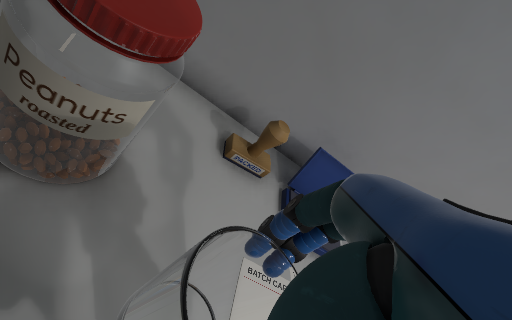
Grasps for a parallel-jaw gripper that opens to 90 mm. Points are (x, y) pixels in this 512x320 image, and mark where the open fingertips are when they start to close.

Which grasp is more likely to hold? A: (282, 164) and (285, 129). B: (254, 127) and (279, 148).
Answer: B

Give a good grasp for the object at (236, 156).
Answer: [[245, 134], [282, 146]]

